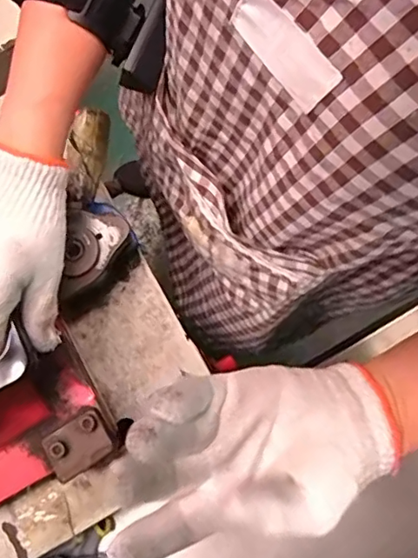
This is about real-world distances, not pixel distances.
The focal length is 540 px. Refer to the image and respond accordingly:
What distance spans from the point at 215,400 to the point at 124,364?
161 millimetres

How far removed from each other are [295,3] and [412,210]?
0.347ft

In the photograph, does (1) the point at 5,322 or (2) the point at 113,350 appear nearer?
(1) the point at 5,322

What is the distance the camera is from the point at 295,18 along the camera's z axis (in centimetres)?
22.3

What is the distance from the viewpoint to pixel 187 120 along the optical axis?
35.8cm

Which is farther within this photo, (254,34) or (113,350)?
(113,350)

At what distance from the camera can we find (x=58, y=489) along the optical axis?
0.476m

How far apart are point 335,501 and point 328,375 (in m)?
0.071

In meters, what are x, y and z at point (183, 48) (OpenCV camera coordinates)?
(-0.015, -0.138, 0.305)

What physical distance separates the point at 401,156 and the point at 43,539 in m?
0.425

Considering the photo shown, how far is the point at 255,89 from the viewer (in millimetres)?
274

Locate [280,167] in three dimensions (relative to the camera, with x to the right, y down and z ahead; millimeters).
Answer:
(38, -62, 295)

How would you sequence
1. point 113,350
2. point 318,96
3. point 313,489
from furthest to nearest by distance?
point 113,350, point 313,489, point 318,96

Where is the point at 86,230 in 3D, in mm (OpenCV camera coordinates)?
(-102, -41, 436)

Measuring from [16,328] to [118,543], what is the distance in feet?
0.465

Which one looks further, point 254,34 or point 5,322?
point 5,322

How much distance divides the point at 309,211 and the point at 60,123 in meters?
0.172

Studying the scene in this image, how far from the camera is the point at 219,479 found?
34.7 cm

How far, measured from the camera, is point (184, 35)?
0.966ft

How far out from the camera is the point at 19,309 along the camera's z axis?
0.354 meters

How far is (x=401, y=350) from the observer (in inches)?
14.94

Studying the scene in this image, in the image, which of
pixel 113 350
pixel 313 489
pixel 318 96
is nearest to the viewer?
pixel 318 96

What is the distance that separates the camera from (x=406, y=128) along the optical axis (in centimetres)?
21.4
